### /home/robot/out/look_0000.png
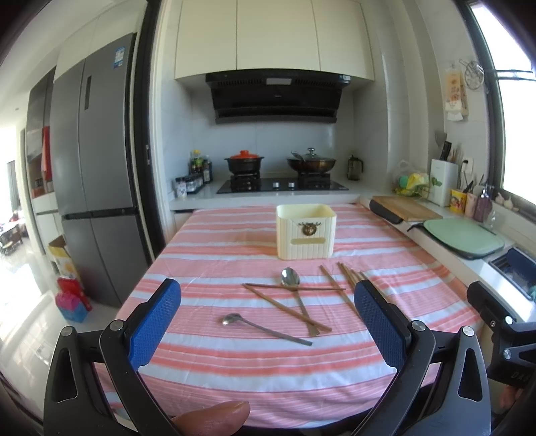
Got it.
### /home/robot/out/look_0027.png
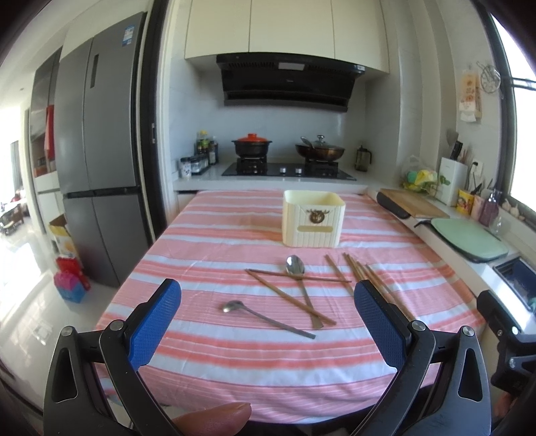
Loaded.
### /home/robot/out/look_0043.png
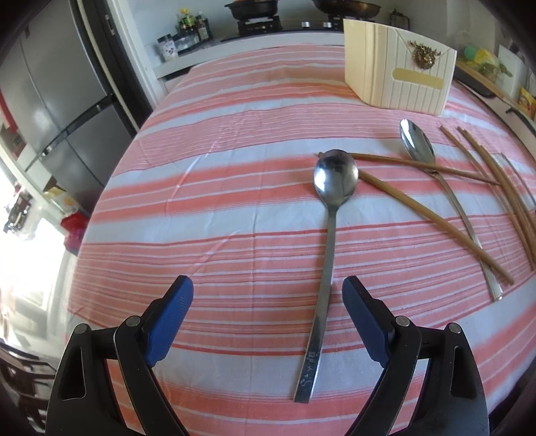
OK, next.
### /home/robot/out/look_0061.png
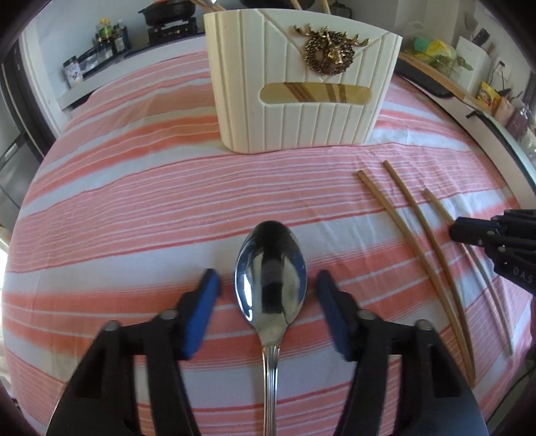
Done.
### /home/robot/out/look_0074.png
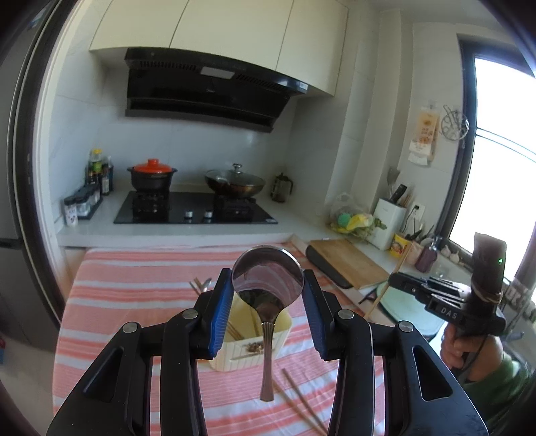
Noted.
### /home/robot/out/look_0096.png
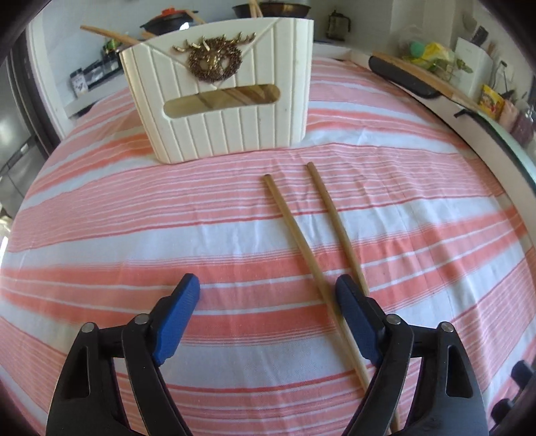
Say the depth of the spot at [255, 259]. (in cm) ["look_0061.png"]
10.2cm.
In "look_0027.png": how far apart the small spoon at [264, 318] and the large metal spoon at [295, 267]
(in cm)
15.3cm.
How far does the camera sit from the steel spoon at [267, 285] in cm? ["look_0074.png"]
11.4cm.
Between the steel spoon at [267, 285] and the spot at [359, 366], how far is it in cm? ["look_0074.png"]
7.3cm.
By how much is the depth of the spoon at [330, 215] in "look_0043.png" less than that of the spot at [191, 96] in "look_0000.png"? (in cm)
113.9cm.
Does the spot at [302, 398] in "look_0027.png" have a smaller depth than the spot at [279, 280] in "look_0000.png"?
Yep.
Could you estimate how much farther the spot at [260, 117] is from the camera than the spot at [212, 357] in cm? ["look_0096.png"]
6.7cm.
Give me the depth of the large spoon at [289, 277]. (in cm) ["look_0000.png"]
46.7cm.
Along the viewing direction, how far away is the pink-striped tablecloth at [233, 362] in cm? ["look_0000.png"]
27.1cm.
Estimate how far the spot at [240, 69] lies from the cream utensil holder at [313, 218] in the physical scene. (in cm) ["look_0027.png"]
111.3cm.
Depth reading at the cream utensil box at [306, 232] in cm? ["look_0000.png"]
53.7cm.
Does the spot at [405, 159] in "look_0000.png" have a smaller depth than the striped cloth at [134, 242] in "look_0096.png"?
Nope.
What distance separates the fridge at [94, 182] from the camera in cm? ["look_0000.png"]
88.2cm.
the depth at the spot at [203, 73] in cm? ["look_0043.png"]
43.4cm.
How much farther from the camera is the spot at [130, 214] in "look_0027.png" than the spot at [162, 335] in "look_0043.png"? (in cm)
91.9cm.
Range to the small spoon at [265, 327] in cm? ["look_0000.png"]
34.7cm.
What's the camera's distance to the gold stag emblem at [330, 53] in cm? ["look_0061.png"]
10.1cm.
